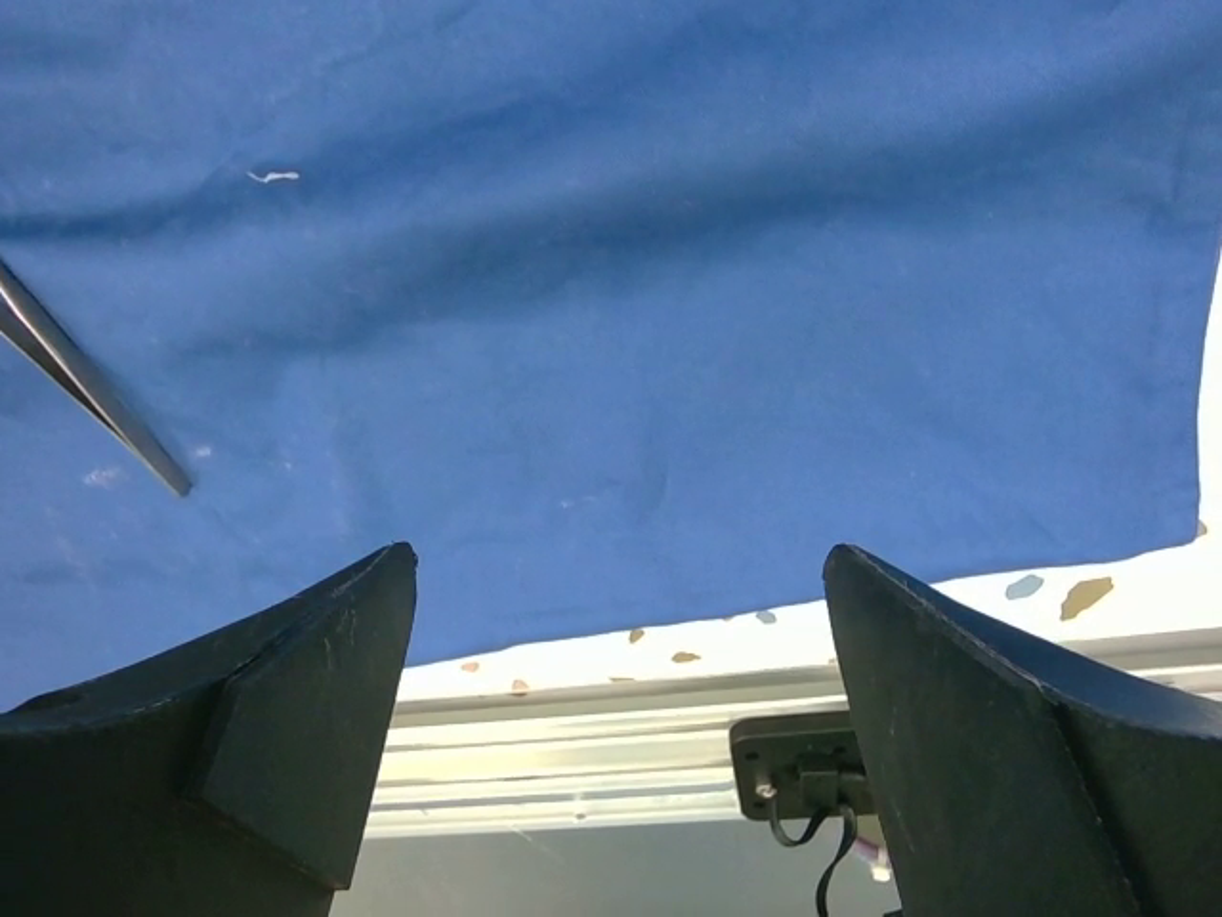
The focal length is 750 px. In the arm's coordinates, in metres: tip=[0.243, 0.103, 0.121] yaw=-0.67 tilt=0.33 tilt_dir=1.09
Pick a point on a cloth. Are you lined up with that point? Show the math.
Cloth: pixel (621, 304)
Going straight down, the gripper lands at: (645, 345)
Error right in the image ≈ -0.008 m
Error up in the image ≈ 0.014 m
Image right, in the arm's axes = (cos(yaw), sin(yaw)) = (cos(-0.67), sin(-0.67)) = (0.784, -0.621)
Image up, in the arm's axes = (-sin(yaw), cos(yaw)) = (0.621, 0.784)
Move = error right × image right + error up × image up = -0.008 × (0.784, -0.621) + 0.014 × (0.621, 0.784) = (0.002, 0.016) m
New position = tip + move = (0.243, 0.103) + (0.002, 0.016) = (0.245, 0.119) m
Distance to move = √(0.002² + 0.016²) = 0.016 m
Lined up (within 0.02 m)? 0.016 < 0.02, so yes
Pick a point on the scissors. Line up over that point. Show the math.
Scissors: pixel (27, 323)
Going straight down, the gripper lands at: (645, 345)
Error right in the image ≈ -0.191 m
Error up in the image ≈ 0.013 m
Image right, in the arm's axes = (cos(yaw), sin(yaw)) = (cos(-0.67), sin(-0.67)) = (0.784, -0.621)
Image up, in the arm's axes = (-sin(yaw), cos(yaw)) = (0.621, 0.784)
Move = error right × image right + error up × image up = -0.191 × (0.784, -0.621) + 0.013 × (0.621, 0.784) = (-0.142, 0.129) m
New position = tip + move = (0.243, 0.103) + (-0.142, 0.129) = (0.101, 0.232) m
Distance to move = √((-0.142)² + 0.129²) = 0.192 m
Lined up before the move (within 0.02 m)? 0.192 ≥ 0.02, so no
